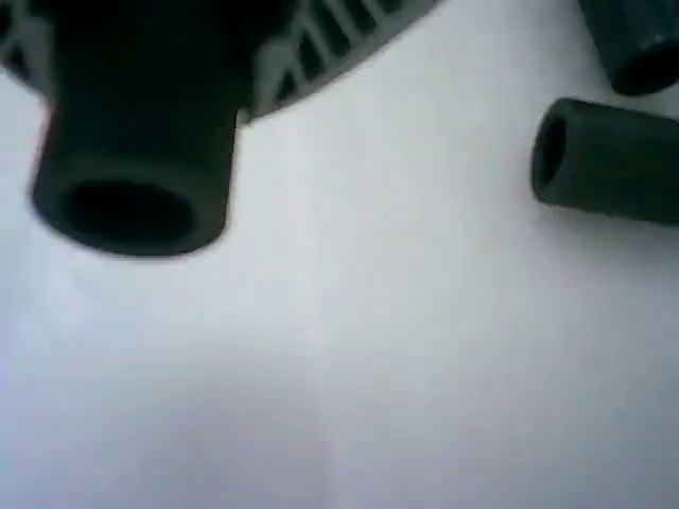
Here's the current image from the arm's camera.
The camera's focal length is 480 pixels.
So how far away from us is the spot at x=657, y=103 in this picture?
Answer:
The scene depth at the spot at x=657, y=103 is 172 mm.
Please determine how far apart the spot at x=610, y=276 and the spot at x=580, y=240 are.
Answer:
Taking depth into account, the spot at x=610, y=276 and the spot at x=580, y=240 are 21 mm apart.
Measure the straight-line distance from the spot at x=611, y=253 to the spot at x=585, y=249.
Answer:
The segment joining the spot at x=611, y=253 and the spot at x=585, y=249 has a length of 11 mm.
Report the depth value at the spot at x=585, y=249.
Answer:
Seen from the camera, the spot at x=585, y=249 lies at a depth of 191 mm.
Tell me the distance from the viewpoint to the spot at x=610, y=276.
Answer:
The distance between the camera and the spot at x=610, y=276 comes out to 195 mm.
What's the camera's distance to the spot at x=611, y=253?
Answer:
From the lens, the spot at x=611, y=253 is about 191 mm away.
Tell me the distance from the camera to the spot at x=221, y=250.
Answer:
The distance between the camera and the spot at x=221, y=250 comes out to 199 mm.
